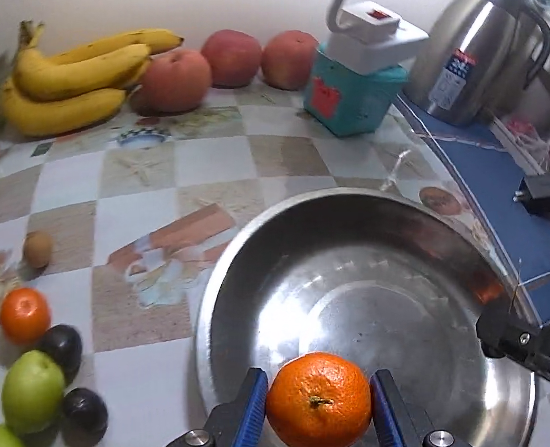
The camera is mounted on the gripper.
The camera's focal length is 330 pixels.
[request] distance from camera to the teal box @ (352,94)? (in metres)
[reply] 0.292
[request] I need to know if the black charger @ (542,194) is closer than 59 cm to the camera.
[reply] Yes
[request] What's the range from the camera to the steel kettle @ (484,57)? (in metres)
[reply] 0.351
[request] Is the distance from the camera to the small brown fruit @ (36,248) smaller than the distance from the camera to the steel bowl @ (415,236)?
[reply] Yes
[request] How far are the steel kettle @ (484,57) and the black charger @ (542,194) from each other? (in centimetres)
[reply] 21.1
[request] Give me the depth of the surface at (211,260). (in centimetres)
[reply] 21.6
